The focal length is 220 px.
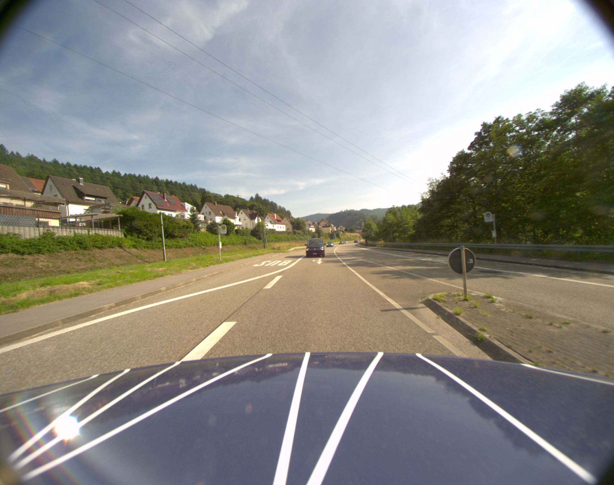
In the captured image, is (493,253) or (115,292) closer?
(115,292)

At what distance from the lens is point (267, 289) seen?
782 centimetres

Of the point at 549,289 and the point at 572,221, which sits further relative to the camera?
the point at 572,221

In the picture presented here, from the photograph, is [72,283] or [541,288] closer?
[541,288]

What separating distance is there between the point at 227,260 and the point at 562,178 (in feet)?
79.5

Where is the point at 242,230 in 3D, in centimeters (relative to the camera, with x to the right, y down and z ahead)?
(-2041, -452, 6750)

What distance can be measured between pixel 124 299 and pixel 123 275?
4.37 meters

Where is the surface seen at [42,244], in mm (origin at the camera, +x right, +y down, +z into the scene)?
(-27229, -2, 22139)

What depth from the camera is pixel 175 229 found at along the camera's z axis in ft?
133

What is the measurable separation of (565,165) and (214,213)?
79.8m

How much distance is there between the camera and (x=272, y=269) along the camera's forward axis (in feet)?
46.1

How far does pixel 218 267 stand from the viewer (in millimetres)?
14943

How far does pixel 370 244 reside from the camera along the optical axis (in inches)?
1902

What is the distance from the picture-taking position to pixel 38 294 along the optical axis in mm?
6676

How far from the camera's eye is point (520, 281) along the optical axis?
7933mm

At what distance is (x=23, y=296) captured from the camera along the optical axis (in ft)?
20.2

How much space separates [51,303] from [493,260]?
21221 mm

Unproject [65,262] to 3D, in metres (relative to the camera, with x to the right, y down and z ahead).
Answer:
(-25.57, 1.85, 22.70)

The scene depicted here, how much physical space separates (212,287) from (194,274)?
409 centimetres

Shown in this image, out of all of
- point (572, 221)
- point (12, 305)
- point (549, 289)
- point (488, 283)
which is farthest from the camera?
point (572, 221)

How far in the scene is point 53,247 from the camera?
23000mm

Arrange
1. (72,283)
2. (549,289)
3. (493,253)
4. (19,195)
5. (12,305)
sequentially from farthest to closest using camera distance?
(19,195), (493,253), (72,283), (549,289), (12,305)

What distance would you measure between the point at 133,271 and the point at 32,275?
1655 cm
